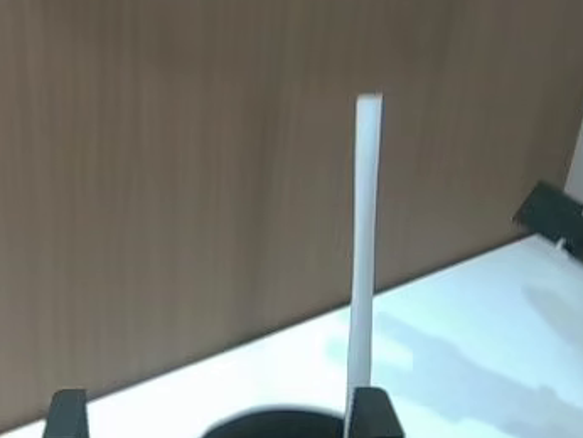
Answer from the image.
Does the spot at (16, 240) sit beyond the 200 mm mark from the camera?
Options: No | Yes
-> Yes
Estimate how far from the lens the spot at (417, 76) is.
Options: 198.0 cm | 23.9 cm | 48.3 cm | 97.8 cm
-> 48.3 cm
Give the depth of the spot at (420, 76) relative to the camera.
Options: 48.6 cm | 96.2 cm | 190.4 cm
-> 48.6 cm
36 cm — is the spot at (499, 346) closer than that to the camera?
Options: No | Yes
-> No
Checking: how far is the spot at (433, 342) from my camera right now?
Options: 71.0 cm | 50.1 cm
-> 50.1 cm
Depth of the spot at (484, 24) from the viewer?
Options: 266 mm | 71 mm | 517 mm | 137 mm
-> 517 mm
